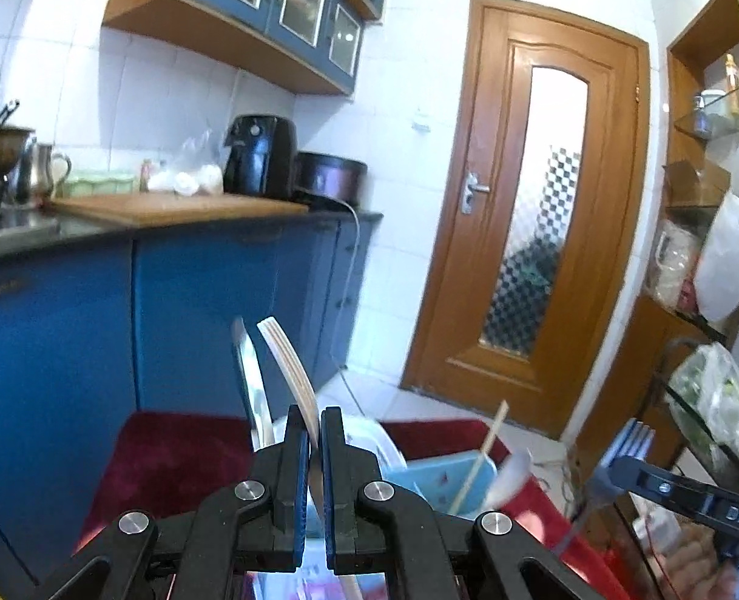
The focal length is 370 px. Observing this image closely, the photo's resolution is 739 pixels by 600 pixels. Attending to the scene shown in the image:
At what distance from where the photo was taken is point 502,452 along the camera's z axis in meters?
0.53

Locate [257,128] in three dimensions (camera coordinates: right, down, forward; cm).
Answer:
(-33.5, -54.3, 105.3)

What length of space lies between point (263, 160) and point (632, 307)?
5.025 ft

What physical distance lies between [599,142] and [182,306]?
1647mm

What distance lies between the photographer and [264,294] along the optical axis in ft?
3.19

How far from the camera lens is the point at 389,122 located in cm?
155.5

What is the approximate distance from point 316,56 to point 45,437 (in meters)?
1.41

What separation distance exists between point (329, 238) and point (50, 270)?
942 mm

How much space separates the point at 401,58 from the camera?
1.46 m

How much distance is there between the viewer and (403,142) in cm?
155.9

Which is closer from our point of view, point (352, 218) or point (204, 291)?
point (204, 291)

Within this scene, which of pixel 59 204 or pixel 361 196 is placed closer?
pixel 59 204

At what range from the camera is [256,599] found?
0.770 ft

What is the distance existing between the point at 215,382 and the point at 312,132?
130.7 cm

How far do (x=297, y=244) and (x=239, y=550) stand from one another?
1.04 metres

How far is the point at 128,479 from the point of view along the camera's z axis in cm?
31.9

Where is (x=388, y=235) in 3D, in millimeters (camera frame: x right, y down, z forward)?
(86, -290, 1680)

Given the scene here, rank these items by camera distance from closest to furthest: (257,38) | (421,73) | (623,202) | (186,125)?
(257,38)
(186,125)
(623,202)
(421,73)

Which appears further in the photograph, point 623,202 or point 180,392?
point 623,202

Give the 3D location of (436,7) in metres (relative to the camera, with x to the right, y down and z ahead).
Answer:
(0.366, -1.357, 1.337)

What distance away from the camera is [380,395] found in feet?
5.60

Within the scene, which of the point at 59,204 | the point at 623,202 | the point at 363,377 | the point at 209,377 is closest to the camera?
the point at 59,204

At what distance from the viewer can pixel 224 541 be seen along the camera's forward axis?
58mm
